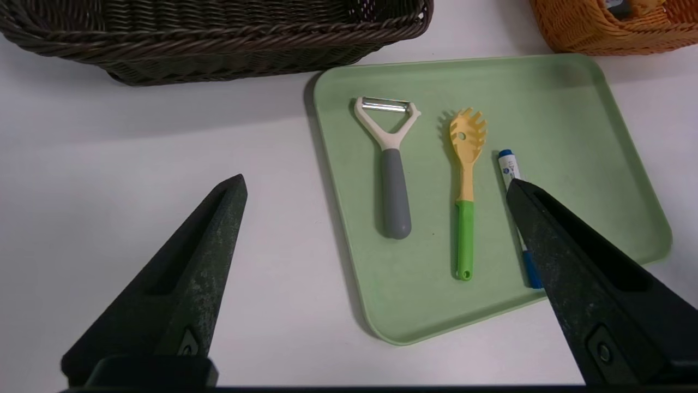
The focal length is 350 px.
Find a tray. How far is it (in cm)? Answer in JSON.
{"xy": [600, 164], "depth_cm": 41.9}
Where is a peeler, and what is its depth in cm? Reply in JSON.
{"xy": [393, 180], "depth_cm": 32.6}
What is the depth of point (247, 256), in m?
0.296
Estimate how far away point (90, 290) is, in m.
0.262
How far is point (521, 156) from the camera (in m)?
0.392
